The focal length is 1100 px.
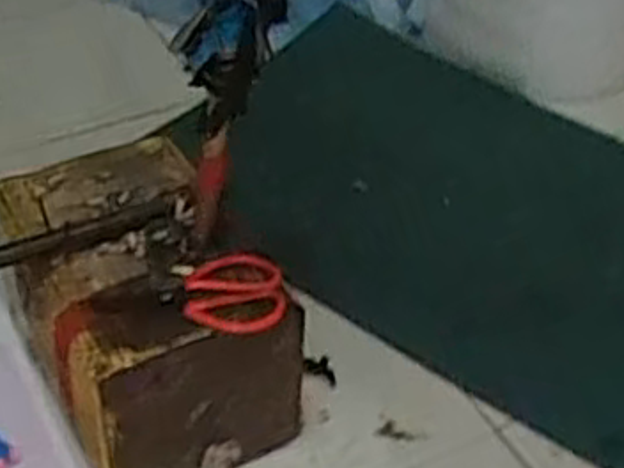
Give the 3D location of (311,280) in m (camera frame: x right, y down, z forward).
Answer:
(-0.001, 0.073, 1.708)

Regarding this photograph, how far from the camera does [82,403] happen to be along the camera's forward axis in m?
1.106

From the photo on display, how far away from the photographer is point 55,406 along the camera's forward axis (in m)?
1.129

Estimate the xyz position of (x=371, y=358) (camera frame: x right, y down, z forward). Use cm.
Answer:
(7.5, 15.9, 140.3)

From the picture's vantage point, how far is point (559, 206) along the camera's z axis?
5.936ft

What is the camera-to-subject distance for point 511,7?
1.846 meters

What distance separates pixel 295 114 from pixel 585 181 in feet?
1.608

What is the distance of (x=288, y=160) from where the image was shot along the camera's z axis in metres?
1.748

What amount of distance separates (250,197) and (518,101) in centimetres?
51.5

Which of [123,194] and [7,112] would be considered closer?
[123,194]

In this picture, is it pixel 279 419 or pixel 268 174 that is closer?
pixel 279 419

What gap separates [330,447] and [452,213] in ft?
1.965

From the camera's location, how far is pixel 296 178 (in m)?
1.765

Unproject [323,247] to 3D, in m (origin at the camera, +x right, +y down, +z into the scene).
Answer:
(0.018, 0.021, 1.713)

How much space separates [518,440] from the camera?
1.325 metres

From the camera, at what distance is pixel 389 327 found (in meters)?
1.685

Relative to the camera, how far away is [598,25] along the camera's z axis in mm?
1876

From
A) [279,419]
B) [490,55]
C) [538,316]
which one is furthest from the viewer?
[490,55]

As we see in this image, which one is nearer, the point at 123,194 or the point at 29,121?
the point at 123,194

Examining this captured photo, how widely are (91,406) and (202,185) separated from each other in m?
0.252

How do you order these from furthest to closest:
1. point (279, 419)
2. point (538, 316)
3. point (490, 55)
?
point (490, 55), point (538, 316), point (279, 419)

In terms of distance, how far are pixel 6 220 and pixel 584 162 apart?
1003mm

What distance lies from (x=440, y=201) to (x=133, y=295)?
760 mm
